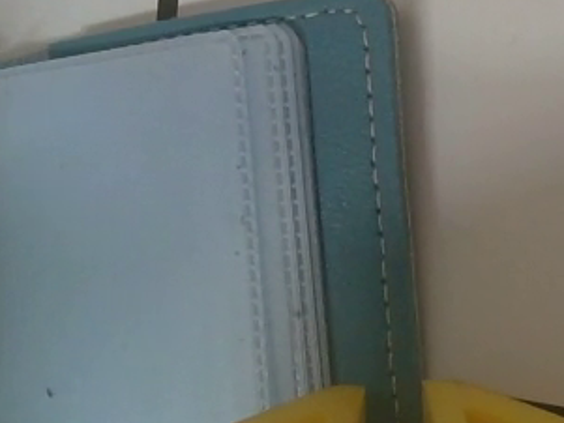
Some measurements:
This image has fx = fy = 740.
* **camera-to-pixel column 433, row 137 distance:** 3.7 inches
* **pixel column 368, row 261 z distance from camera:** 3.6 inches
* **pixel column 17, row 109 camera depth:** 4.4 inches
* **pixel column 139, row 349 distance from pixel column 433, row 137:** 1.9 inches
